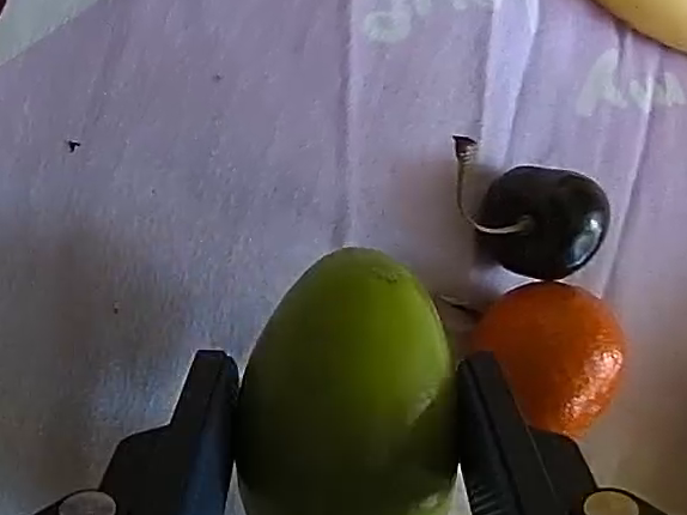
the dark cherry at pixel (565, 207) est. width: 2.9 centimeters.
